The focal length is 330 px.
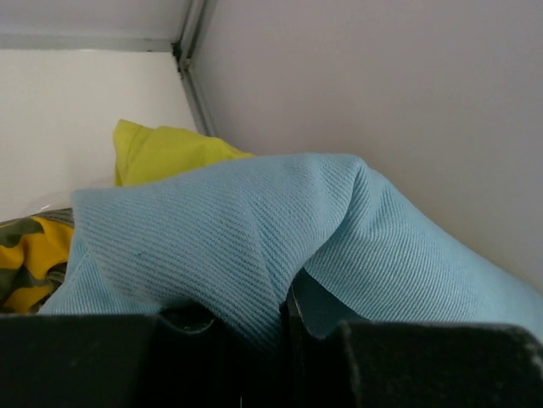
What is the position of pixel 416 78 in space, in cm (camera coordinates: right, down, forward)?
(11.1, -9.8, 25.2)

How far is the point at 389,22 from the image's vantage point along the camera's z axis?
25.7cm

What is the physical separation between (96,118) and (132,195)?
0.39 metres

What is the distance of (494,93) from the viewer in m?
0.21

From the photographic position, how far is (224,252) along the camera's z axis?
0.267 feet

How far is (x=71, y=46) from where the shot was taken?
0.44 meters

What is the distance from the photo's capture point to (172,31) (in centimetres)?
50.6

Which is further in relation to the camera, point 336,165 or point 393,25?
point 393,25

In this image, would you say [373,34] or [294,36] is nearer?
[373,34]

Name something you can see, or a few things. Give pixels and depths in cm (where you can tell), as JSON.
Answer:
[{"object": "yellow-green trousers", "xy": [161, 153]}, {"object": "light blue trousers", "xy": [212, 246], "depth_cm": 8.1}]

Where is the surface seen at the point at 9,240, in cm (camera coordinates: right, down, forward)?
(-14.8, 1.9, 18.6)

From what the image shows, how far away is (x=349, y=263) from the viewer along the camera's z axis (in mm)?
113

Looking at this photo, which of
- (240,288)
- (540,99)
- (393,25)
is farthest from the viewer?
(393,25)

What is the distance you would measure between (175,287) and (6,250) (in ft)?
0.55

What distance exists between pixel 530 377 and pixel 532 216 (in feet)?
0.77

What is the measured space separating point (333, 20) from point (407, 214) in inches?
9.54

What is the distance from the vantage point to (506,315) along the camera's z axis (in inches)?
6.19

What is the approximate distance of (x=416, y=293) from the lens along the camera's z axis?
115 millimetres
